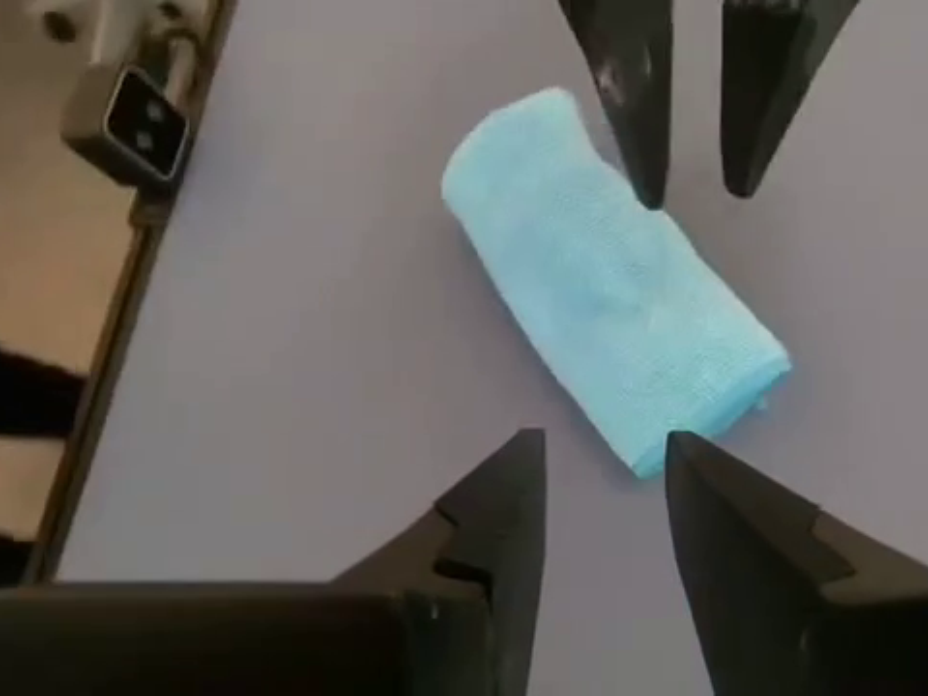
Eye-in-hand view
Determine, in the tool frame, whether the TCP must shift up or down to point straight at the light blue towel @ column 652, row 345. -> down
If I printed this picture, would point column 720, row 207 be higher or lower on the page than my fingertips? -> higher
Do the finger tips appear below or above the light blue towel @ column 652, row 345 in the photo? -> below
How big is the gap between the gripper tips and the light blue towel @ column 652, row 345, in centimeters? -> about 13.1 cm
